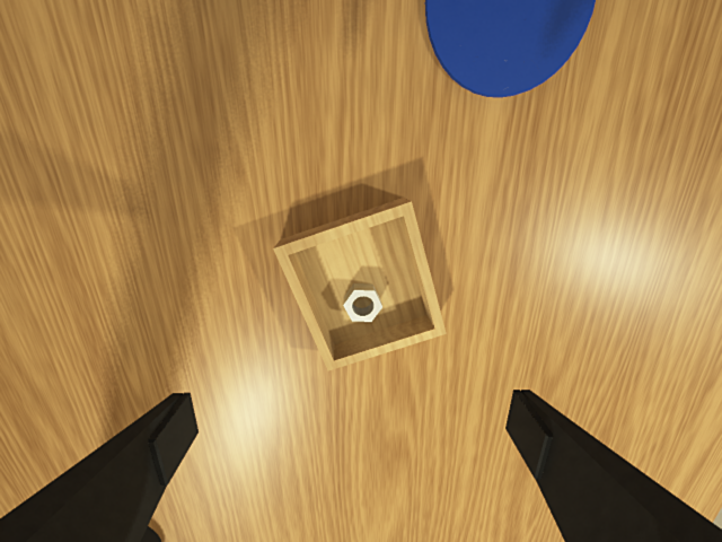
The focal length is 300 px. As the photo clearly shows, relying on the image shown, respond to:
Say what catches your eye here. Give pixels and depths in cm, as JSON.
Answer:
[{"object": "nut", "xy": [366, 311], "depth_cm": 23.5}, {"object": "tray", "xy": [363, 264], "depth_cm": 22.9}]

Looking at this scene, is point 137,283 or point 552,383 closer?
point 137,283

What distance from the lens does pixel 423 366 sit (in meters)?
0.27

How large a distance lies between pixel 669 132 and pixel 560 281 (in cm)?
12.4

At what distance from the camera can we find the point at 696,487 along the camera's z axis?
34.9 centimetres

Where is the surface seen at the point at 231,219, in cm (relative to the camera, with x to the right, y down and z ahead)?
(-9.2, -3.7, 21.4)

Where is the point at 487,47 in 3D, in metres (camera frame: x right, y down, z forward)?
(0.078, -0.137, 0.185)

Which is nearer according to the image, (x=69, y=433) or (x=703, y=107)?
(x=703, y=107)

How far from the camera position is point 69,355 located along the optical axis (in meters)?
0.24

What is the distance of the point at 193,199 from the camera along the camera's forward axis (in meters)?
0.21

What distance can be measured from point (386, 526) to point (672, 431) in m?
0.32

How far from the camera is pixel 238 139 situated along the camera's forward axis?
19.7 cm

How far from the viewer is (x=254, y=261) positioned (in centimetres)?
22.6

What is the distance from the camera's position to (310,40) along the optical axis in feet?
0.60

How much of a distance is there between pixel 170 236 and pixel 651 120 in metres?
0.35

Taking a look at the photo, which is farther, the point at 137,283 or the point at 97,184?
the point at 137,283

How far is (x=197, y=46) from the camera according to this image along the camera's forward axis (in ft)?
0.59

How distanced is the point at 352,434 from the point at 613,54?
0.35 meters
